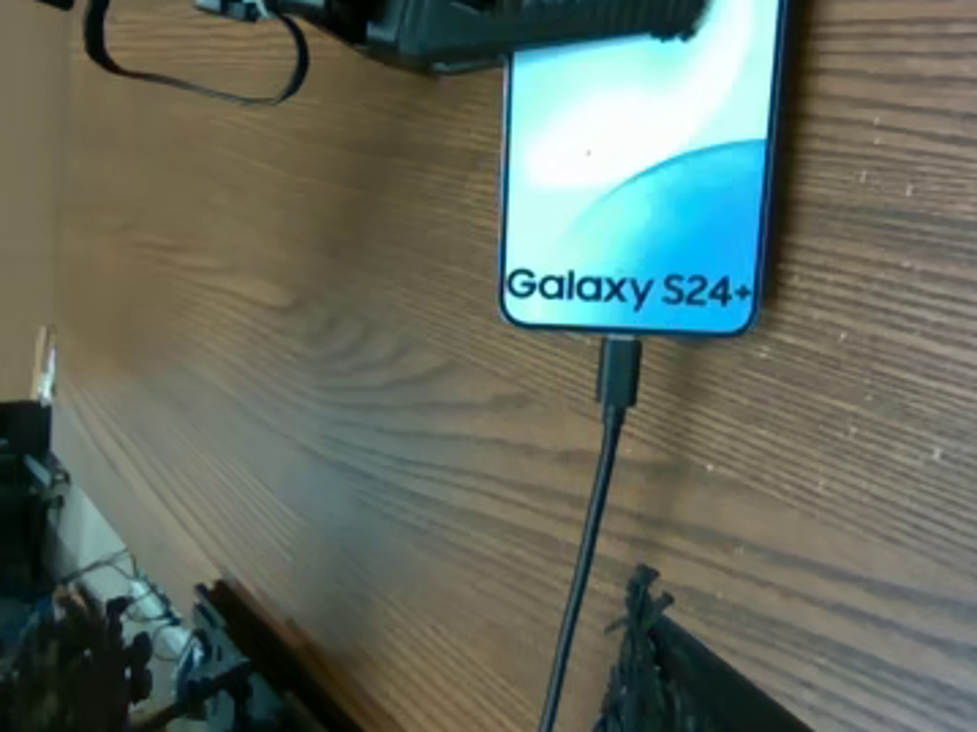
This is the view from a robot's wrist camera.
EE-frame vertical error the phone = 0.023m up
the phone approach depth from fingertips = 0.181m
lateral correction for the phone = right
